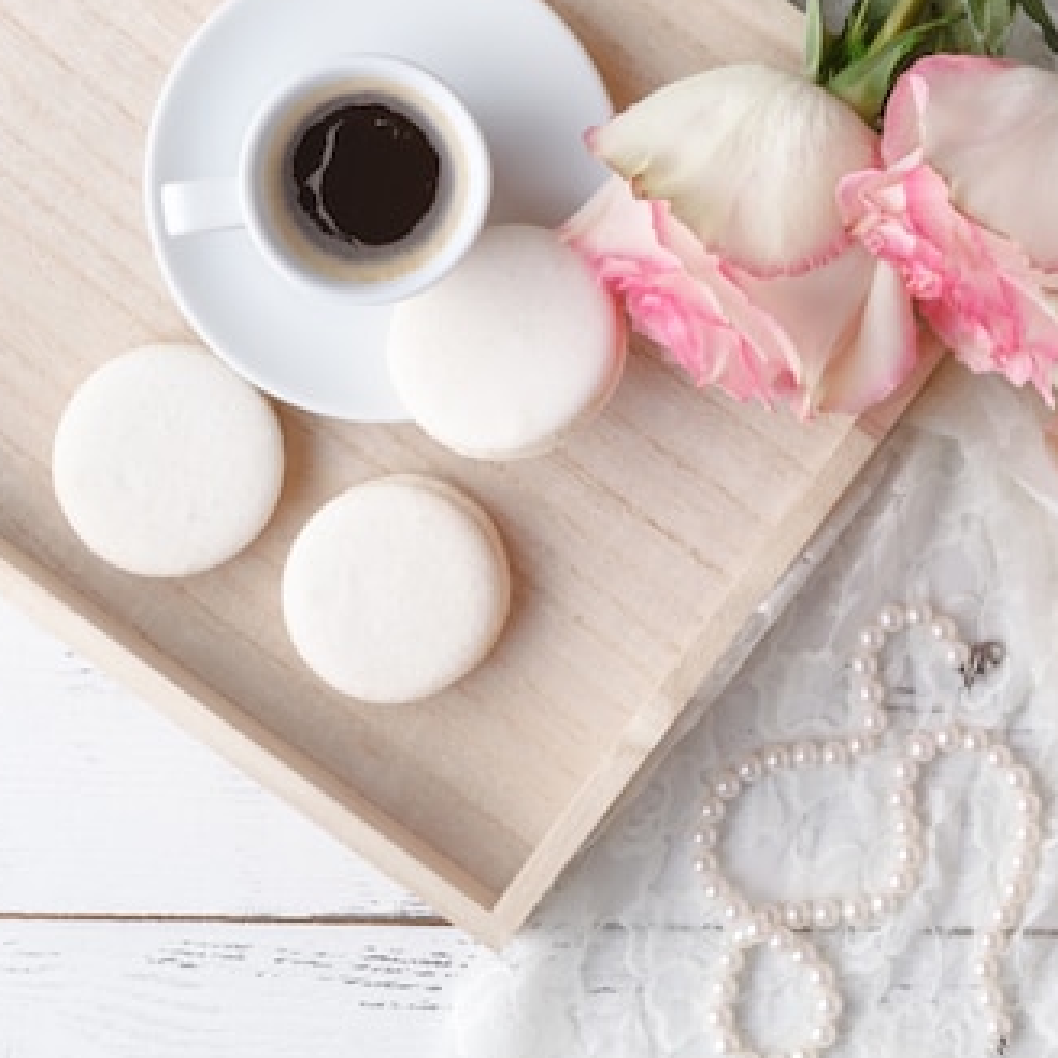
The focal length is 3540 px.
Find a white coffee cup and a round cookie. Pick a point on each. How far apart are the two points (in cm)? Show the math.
White coffee cup: pixel (349, 182), depth ≈ 89.0 cm
Round cookie: pixel (508, 346), depth ≈ 88.7 cm
Offset in the image plane ≈ 5.8 cm
Depth offset = 89.0 - 88.7 = 0.3 cm
Distance = √(offset in the image plane² + depth offset²) = √(5.8² + 0.3²) = 5.8 cm
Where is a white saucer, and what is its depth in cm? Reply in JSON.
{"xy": [372, 20], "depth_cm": 89.5}
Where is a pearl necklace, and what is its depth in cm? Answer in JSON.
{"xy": [898, 862], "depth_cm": 95.8}
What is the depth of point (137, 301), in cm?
92.0
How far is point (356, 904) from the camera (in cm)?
97.0
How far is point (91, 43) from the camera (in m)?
0.911
